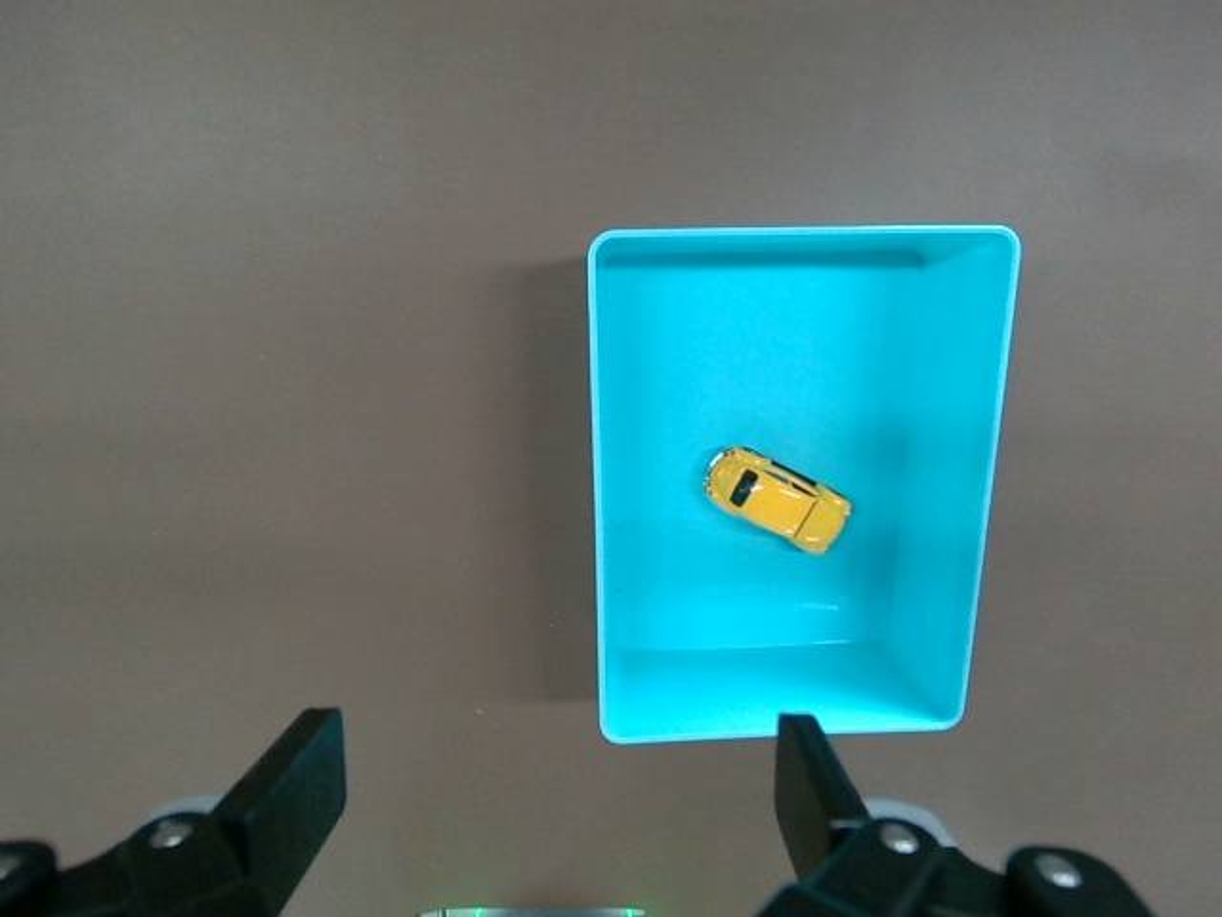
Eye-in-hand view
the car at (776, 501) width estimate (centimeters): 5
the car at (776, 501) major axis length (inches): 4
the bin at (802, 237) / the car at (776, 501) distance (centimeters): 18
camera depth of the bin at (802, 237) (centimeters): 42
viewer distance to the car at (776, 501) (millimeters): 516
